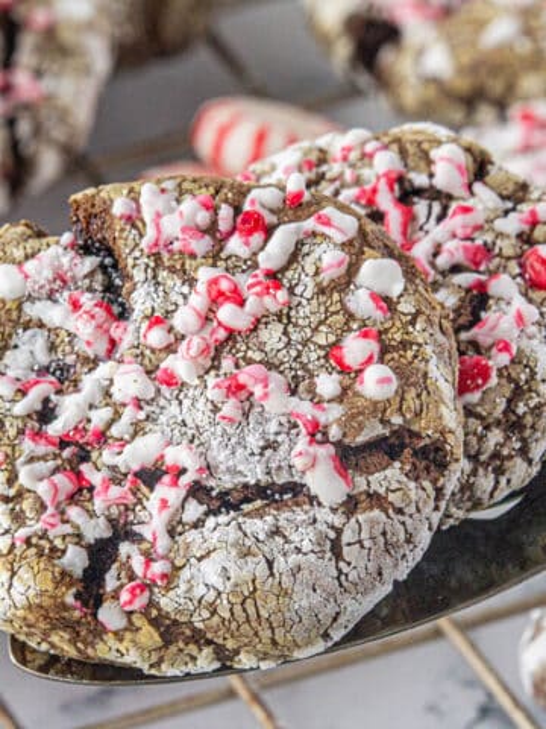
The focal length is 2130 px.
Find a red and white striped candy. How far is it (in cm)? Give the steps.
Position in the image: (249, 131)
Endpoints: (191, 138), (331, 122)
Size in pixels = sqrt((331 - 191)^2 + (138 - 122)^2) = 141 px
Actual size ≈ 2.9 cm
Distance from the camera = focal length * actual size / size in pixels = 2130 * 2.9 / 141 = 43.8 cm
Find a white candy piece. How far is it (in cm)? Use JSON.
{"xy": [451, 170], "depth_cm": 30.5}
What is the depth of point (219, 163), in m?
0.437
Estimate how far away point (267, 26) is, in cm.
50.0
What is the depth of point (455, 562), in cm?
29.7
